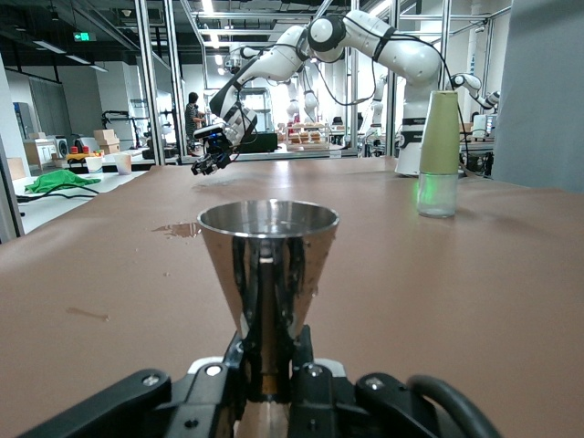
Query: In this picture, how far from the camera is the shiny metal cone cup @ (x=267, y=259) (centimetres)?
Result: Approximately 10.0 centimetres.
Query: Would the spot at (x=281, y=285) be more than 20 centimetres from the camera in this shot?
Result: No.
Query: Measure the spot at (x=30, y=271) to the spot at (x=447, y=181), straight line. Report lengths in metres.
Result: Approximately 0.691 metres.
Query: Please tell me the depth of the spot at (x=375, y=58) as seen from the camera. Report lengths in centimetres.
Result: Approximately 104.2 centimetres.
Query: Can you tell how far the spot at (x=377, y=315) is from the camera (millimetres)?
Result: Approximately 346 millimetres.
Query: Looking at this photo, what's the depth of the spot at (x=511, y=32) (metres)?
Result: Approximately 1.725 metres.
